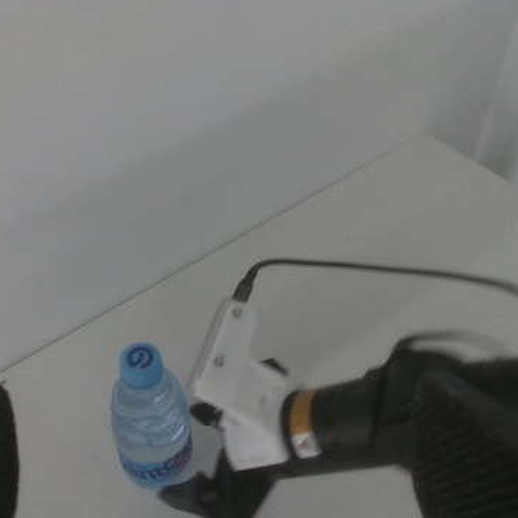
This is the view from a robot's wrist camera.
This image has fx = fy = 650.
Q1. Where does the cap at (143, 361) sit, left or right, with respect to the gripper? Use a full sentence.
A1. For alignment with the cap at (143, 361), the direction of travel is left.

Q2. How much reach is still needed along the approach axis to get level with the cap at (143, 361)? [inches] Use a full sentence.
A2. For the fingertips to be even with the cap at (143, 361), the arm must advance 13.0 in.

